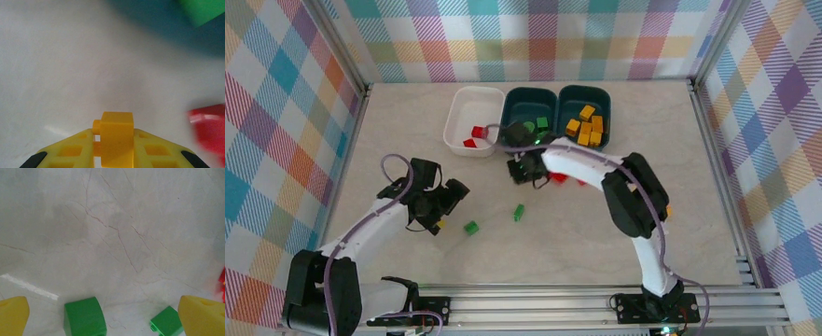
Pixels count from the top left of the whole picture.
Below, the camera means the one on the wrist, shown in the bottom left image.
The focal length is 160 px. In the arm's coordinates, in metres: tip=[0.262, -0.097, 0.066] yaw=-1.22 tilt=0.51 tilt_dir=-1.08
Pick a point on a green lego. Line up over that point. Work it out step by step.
Green lego: pixel (85, 318)
Where the gripper would land: (73, 267)
Offset right in the image ≈ 0.001 m
Offset up in the image ≈ -0.044 m
Image right, in the arm's axes = (cos(yaw), sin(yaw)) = (cos(-1.22), sin(-1.22)) = (0.344, -0.939)
Image up, in the arm's axes = (-sin(yaw), cos(yaw)) = (0.939, 0.344)
Move = offset right × image right + offset up × image up = 0.001 × (0.344, -0.939) + (-0.044) × (0.939, 0.344) = (-0.041, -0.016) m
Target = tip + move = (0.262, -0.097) + (-0.041, -0.016) = (0.221, -0.113) m
Distance to move = √((-0.041)² + (-0.016)²) = 0.044 m
Lined up before the move (within 0.02 m)? 0.044 ≥ 0.02, so no
